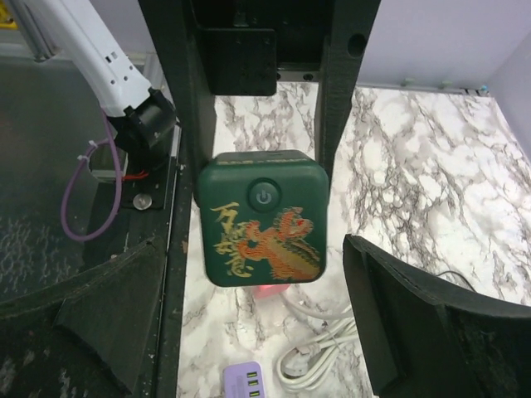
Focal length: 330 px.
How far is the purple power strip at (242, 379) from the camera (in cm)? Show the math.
Physical size ≈ 4.9 cm
Edge pixels: (224, 379), (262, 379)
Size in the image = 262 - 224 = 38 px
Depth = focal length × physical size / size in the image = 330 × 4.9 / 38 = 42.6 cm
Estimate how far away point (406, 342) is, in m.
0.081
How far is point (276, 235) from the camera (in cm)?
14.2
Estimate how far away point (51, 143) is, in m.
0.578
